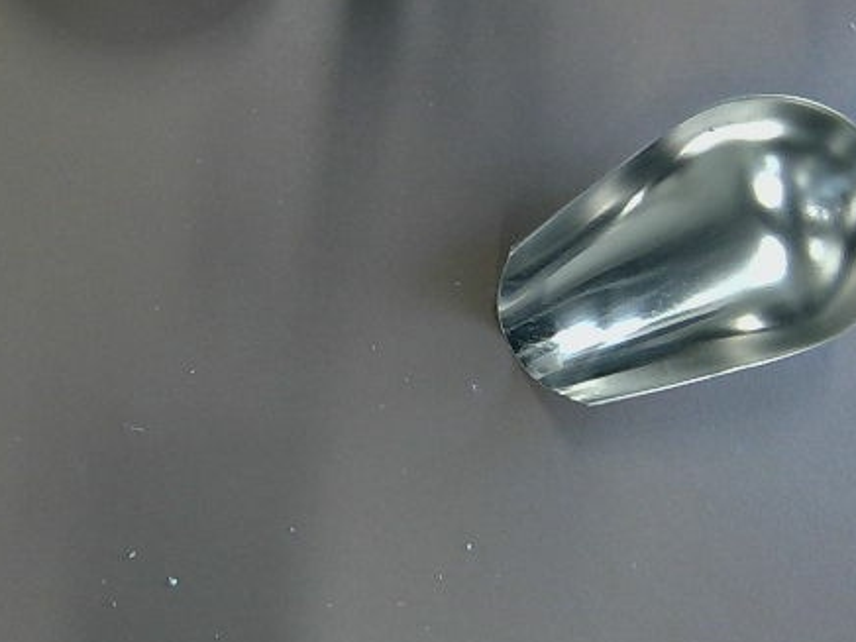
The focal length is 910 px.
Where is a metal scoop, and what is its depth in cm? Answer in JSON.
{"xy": [703, 250], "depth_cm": 34.4}
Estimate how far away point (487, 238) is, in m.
0.374
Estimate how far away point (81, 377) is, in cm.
37.0
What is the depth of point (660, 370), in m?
0.347
